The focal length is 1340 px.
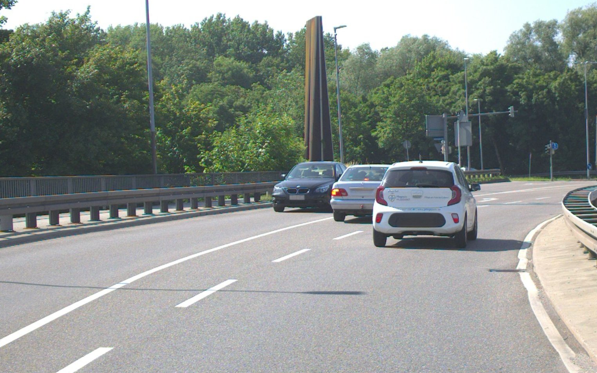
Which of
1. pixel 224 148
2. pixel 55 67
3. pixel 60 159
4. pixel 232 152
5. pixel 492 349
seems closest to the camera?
pixel 492 349

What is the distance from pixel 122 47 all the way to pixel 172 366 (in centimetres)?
3792

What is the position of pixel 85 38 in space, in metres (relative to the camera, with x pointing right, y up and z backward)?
(-7.56, 5.21, -47.73)

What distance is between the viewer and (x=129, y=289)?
15824 millimetres

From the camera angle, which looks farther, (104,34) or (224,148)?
(224,148)

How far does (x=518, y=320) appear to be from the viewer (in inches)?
506

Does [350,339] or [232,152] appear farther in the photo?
[232,152]

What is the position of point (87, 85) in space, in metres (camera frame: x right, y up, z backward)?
(-6.80, 3.24, -43.41)

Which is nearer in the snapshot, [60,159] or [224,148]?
[60,159]

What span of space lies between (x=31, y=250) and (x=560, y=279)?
31.6ft

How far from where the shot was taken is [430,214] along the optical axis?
22.2 metres

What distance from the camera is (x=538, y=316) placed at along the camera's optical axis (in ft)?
43.4

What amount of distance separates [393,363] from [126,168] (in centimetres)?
3666

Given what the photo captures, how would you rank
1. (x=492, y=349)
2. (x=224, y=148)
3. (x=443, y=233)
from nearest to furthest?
(x=492, y=349), (x=443, y=233), (x=224, y=148)

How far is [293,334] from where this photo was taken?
11.9 m

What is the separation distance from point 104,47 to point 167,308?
3506 cm

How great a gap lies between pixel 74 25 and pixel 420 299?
34239 mm

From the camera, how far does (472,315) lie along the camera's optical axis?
13452 mm

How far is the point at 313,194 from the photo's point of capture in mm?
39112

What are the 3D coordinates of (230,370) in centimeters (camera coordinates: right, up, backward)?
(-50, -135, -995)

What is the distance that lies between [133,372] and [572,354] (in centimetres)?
349

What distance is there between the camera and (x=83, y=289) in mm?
16021

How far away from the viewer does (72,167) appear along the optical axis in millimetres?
43063
